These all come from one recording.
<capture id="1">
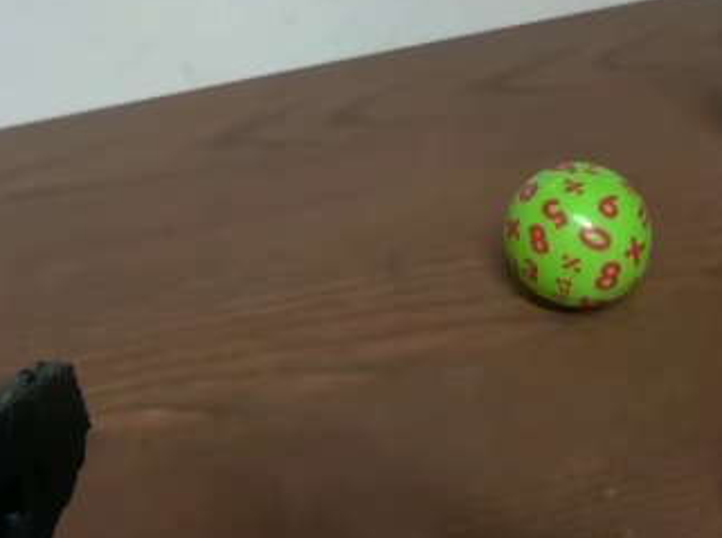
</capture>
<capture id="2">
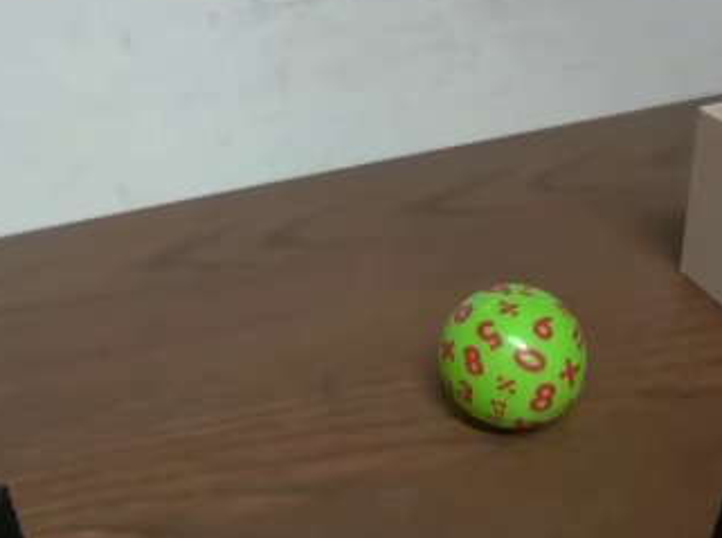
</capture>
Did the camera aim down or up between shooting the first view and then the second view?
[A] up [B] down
A
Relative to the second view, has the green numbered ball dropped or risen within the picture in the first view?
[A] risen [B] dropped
A
